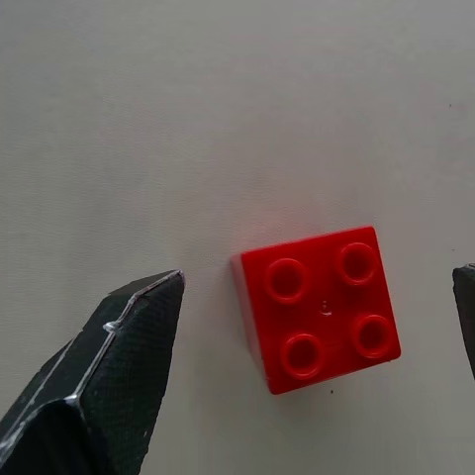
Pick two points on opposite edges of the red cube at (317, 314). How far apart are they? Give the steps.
Real size ≈ 3.5 cm
Edges: (301, 240), (331, 377)
Size in the image = √((331 - 301)² + (377 - 240)²) = 140 px
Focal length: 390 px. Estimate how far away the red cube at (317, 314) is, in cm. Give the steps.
Distance = focal length × real size / size in the image = 390 × 3.5 / 140 = 9.8 cm
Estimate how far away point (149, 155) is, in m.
0.115
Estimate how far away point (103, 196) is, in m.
0.112
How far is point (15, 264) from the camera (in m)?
0.105
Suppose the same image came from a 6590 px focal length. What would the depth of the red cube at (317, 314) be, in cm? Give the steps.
Distance = focal length × real size / size in the image = 6590 × 3.5 / 140 = 164.8 cm
